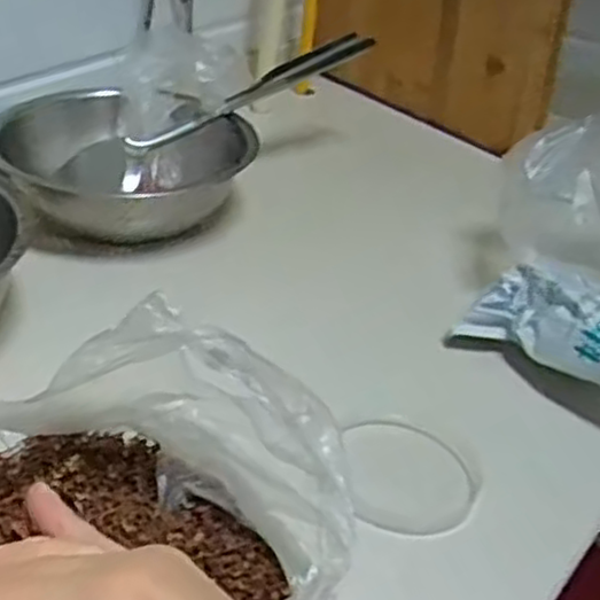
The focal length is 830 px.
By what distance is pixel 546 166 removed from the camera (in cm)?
62.4

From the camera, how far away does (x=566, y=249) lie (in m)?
0.719

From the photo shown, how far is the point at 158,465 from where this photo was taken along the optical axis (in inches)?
16.90

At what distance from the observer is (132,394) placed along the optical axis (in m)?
0.391

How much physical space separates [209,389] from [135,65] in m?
0.463

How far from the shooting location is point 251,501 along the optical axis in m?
0.408

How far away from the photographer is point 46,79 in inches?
27.82

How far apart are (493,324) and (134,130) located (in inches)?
14.60

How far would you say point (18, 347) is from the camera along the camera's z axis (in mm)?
560

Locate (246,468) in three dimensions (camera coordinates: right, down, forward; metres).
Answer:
(-0.028, 0.082, 0.407)

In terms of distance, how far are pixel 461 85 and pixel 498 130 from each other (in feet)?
0.231

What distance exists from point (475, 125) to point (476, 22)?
11.6 centimetres

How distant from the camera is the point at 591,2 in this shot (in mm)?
1184

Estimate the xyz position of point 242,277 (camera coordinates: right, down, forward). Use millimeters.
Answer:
(-55, -21, 747)

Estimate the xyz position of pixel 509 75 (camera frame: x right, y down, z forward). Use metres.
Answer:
(0.209, -0.232, 0.890)

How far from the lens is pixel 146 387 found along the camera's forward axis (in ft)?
1.270

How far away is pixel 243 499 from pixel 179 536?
37 millimetres

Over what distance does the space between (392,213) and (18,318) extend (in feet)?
1.258
